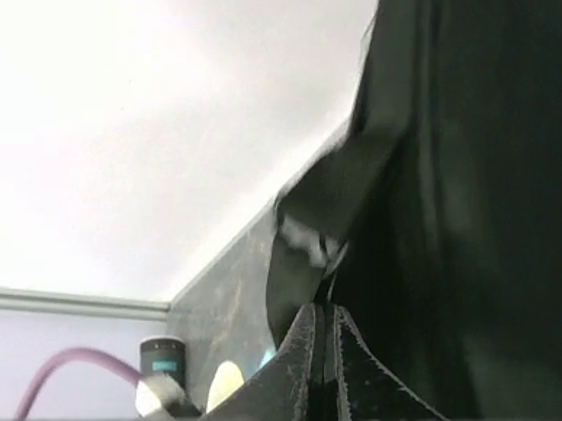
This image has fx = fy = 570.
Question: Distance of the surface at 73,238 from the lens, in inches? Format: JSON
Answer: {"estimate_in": 32.4}

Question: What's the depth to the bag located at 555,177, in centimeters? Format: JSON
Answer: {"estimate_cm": 18.8}

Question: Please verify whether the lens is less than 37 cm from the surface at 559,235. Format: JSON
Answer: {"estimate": true}

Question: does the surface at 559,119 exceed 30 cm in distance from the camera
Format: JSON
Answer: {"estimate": false}

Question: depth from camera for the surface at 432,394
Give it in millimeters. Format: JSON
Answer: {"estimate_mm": 168}

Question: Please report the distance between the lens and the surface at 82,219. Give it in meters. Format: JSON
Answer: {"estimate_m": 0.775}

